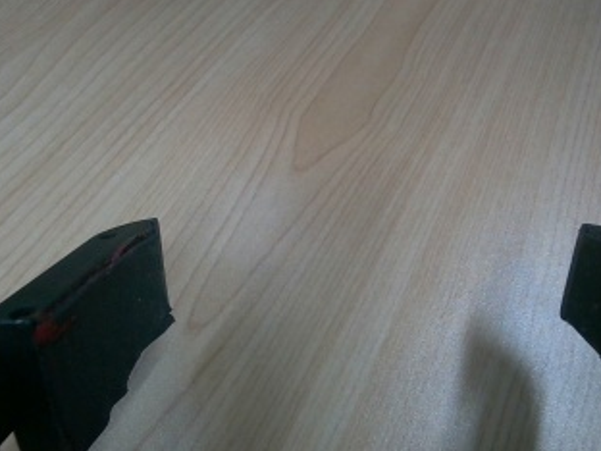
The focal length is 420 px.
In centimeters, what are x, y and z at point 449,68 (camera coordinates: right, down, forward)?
(5.8, -6.1, 16.0)

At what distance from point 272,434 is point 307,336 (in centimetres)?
2.4

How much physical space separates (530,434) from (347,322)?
0.050m

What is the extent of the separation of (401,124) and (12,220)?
0.130 m

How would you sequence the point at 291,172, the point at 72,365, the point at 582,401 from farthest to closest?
the point at 291,172 > the point at 582,401 > the point at 72,365

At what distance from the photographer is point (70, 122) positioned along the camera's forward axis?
6.12 inches

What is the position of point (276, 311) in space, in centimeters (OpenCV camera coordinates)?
(-0.6, 2.3, 11.4)

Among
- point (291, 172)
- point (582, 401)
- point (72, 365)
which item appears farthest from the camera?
point (291, 172)

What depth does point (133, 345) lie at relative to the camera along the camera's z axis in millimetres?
80

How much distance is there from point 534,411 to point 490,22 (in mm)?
154

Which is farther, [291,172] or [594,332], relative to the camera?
[291,172]

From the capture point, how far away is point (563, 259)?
0.381ft

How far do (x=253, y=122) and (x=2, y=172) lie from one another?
0.279ft

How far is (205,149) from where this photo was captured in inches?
5.72

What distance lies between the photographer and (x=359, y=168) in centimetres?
13.7

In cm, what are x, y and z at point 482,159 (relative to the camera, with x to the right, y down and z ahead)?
(6.1, -2.2, 13.6)

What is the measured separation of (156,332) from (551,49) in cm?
17.8

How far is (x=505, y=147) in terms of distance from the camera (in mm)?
138

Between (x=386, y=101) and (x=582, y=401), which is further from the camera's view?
(x=386, y=101)

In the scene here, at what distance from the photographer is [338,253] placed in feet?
0.399

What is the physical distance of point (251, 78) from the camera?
0.162 m

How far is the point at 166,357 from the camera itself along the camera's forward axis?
0.110 metres

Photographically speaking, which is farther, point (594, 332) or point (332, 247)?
point (332, 247)
